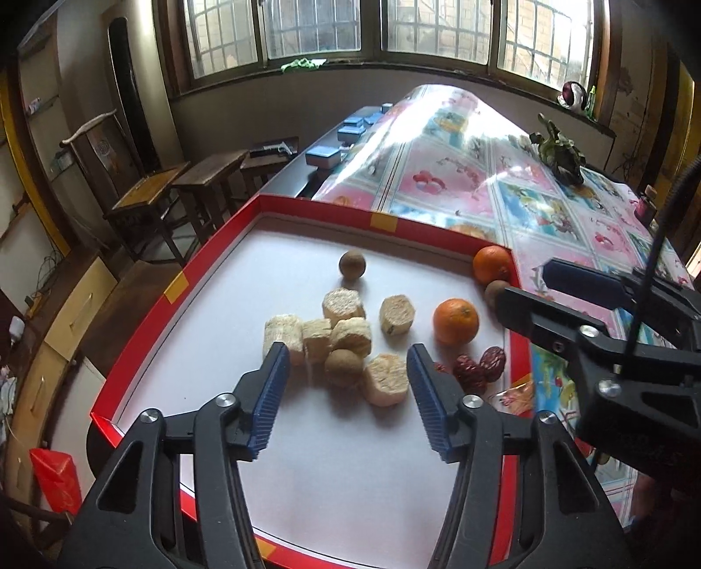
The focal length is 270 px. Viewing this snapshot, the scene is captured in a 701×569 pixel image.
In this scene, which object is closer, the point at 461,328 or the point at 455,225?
the point at 461,328

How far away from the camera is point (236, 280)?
21.7 cm

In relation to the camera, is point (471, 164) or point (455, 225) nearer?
point (455, 225)

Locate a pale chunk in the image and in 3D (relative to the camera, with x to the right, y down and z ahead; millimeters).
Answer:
(385, 379), at (22, 52, 144)

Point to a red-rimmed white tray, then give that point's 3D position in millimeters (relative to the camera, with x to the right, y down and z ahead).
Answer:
(174, 286), at (-135, 0, 180)

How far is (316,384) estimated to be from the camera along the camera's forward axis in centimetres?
15.9

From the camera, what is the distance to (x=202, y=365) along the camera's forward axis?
165 millimetres

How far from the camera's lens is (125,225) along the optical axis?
1048mm

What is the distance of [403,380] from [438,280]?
0.346 ft

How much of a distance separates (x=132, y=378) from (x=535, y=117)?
1.606 meters

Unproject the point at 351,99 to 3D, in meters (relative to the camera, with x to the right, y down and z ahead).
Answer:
(0.022, -0.942, 1.123)

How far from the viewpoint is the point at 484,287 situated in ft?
0.711

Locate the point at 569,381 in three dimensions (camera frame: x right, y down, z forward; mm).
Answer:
(182, 79, 155)

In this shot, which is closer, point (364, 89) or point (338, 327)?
point (338, 327)

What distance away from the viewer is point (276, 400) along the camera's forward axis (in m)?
0.093

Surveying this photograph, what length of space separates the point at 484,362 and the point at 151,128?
184.4 cm

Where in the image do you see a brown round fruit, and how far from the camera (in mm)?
(345, 367), 146 mm

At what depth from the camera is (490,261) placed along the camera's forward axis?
20.1 centimetres

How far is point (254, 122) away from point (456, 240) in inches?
60.92

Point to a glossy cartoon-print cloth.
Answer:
[481,165]

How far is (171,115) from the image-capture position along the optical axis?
128.3 centimetres
